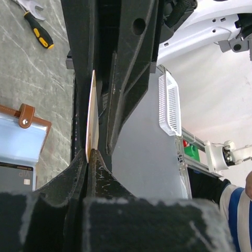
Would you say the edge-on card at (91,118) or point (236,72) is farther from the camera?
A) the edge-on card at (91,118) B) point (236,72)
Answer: B)
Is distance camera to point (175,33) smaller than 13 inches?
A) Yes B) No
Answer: B)
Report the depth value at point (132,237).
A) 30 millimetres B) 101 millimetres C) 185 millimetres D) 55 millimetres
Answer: A)
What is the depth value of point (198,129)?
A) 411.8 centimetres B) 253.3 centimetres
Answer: B)
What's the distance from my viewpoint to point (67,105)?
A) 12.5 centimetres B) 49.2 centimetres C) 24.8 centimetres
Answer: B)
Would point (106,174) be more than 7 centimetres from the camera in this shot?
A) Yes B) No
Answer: A)
